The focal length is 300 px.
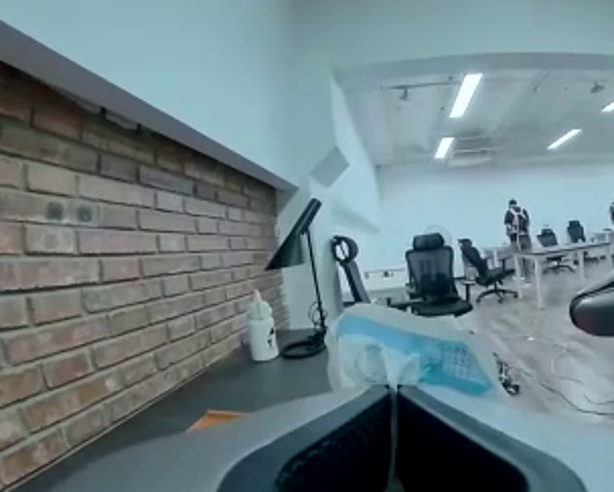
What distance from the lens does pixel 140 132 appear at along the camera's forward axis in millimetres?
816

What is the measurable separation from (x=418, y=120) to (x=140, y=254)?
4483 mm

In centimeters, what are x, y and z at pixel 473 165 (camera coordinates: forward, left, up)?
(443.4, -267.3, 136.7)

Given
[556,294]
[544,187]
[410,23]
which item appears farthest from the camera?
[544,187]

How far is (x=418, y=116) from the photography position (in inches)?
164.62

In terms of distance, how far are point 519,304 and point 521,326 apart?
40.46 inches

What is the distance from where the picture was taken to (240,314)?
1.22 m

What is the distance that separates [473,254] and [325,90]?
3.60m

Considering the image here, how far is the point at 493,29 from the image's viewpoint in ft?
4.62

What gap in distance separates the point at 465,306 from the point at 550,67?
213.1 centimetres

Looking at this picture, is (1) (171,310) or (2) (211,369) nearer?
(1) (171,310)

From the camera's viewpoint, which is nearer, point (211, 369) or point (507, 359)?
point (211, 369)

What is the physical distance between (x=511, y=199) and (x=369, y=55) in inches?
156.98

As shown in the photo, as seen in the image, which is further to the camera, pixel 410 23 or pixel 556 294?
pixel 556 294

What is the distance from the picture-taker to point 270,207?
1623mm

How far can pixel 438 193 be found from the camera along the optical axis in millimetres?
4639

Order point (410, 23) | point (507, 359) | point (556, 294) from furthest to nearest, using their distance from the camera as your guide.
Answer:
1. point (556, 294)
2. point (507, 359)
3. point (410, 23)

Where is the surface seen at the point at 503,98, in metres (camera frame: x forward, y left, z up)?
(3.517, -2.706, 2.190)

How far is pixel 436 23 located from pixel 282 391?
2.06 meters

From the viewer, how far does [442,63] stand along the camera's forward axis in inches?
63.06

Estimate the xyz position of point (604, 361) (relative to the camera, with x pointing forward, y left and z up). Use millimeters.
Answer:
(1541, -2181, -944)

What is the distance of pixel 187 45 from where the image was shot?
78.6cm

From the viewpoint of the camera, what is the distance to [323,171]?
1738 millimetres
